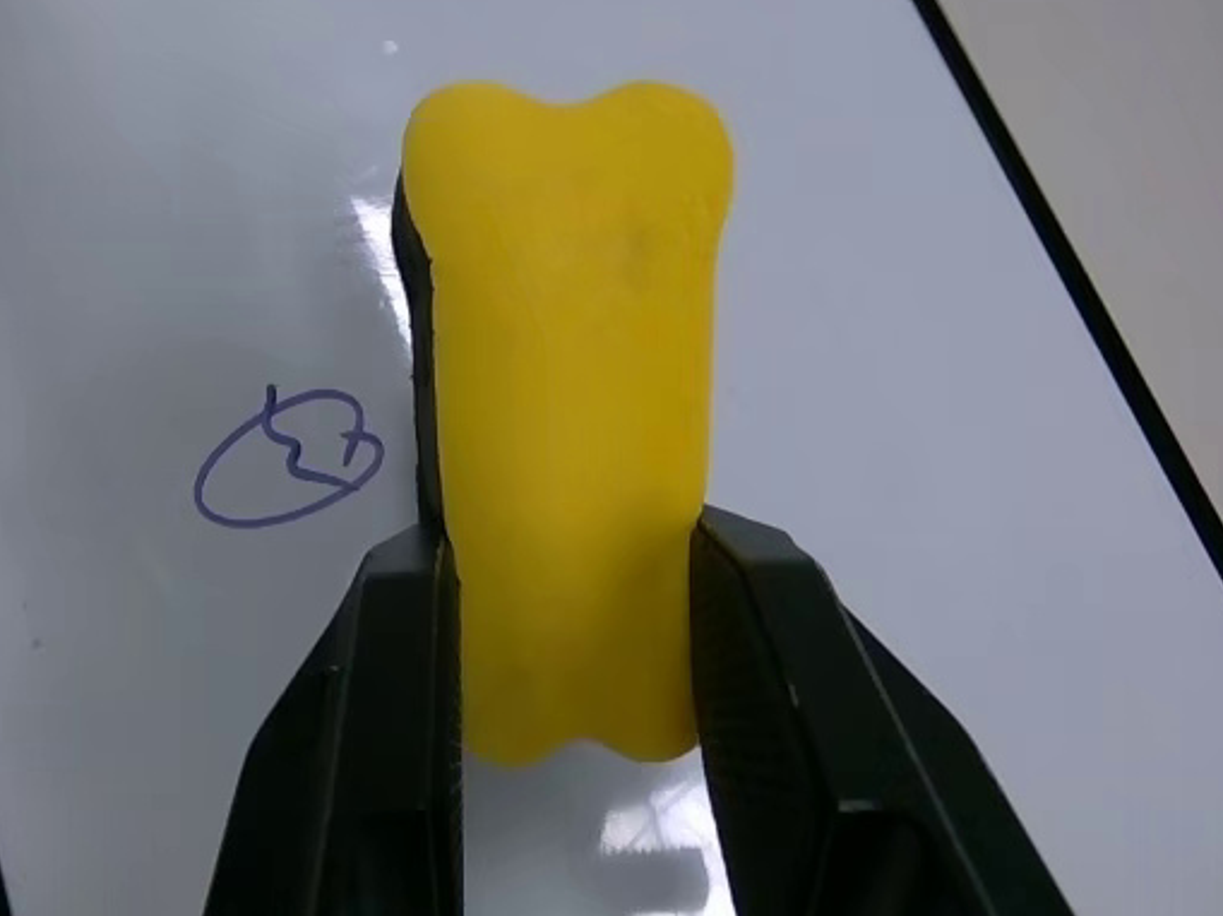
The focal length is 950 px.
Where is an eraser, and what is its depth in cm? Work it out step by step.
Pixel: (573, 489)
Edge pixels: (565, 102), (565, 744)
Size in pixels = 744 - 102 = 642 px
Physical size ≈ 6.2 cm
Distance = focal length · physical size / size in pixels = 950 · 6.2 / 642 = 9.2 cm
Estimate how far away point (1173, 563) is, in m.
0.15
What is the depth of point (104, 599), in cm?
14.3
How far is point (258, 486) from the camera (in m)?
0.15
